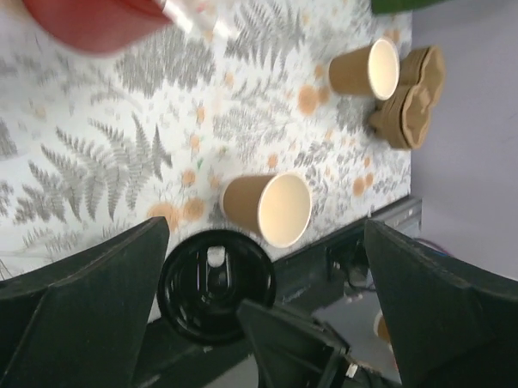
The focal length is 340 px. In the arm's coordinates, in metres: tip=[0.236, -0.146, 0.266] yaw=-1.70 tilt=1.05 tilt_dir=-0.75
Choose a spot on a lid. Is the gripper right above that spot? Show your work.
Lid: pixel (218, 268)
Where the gripper would land: (86, 186)
Gap right in the picture ≈ 0.049 m
Gap up in the picture ≈ -0.057 m
Picture right, in the arm's axes = (cos(yaw), sin(yaw)) = (cos(-1.70), sin(-1.70)) = (-0.129, -0.992)
Picture up, in the arm's axes = (-sin(yaw), cos(yaw)) = (0.992, -0.129)
Move = gap right · picture right + gap up · picture up = 0.049 · (-0.129, -0.992) + (-0.057) · (0.992, -0.129) = (-0.063, -0.041) m
Goal = tip + move = (0.236, -0.146) + (-0.063, -0.041) = (0.173, -0.187) m
Distance to move = √((-0.063)² + (-0.041)²) = 0.075 m
Lined up (within 0.02 m)? 0.075 ≥ 0.02, so no
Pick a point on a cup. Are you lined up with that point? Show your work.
Cup: pixel (270, 205)
Where the gripper would land: (86, 186)
Gap right in the picture ≈ 0.197 m
Gap up in the picture ≈ -0.034 m
Picture right, in the arm's axes = (cos(yaw), sin(yaw)) = (cos(-1.70), sin(-1.70)) = (-0.129, -0.992)
Picture up, in the arm's axes = (-sin(yaw), cos(yaw)) = (0.992, -0.129)
Move = gap right · picture right + gap up · picture up = 0.197 · (-0.129, -0.992) + (-0.034) · (0.992, -0.129) = (-0.059, -0.191) m
Goal = tip + move = (0.236, -0.146) + (-0.059, -0.191) = (0.177, -0.337) m
Distance to move = √((-0.059)² + (-0.191)²) = 0.200 m
Lined up (within 0.02 m)? 0.200 ≥ 0.02, so no
